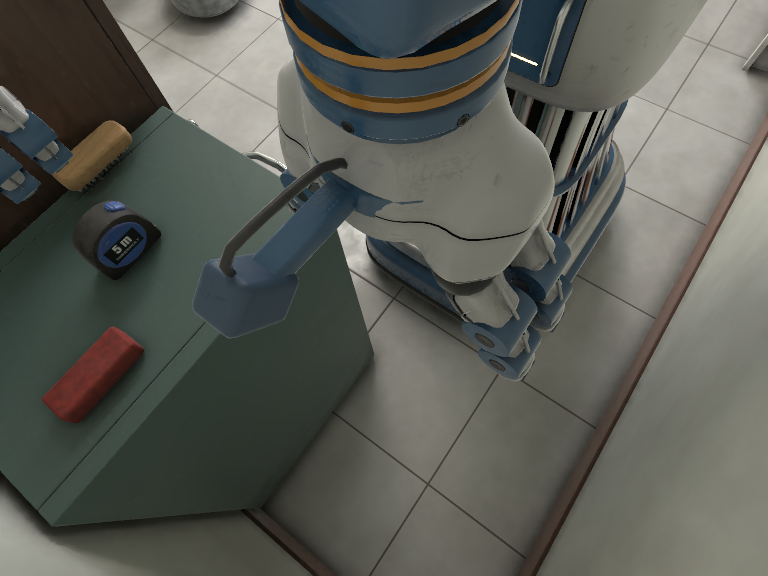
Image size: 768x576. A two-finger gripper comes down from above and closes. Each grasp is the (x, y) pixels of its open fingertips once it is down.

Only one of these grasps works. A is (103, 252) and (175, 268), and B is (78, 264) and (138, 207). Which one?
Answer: B

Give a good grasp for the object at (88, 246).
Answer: [[94, 272], [135, 207]]

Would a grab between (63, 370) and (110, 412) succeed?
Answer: Yes

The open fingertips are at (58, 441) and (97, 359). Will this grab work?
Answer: No

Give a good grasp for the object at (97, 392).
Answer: [[81, 350], [127, 394]]

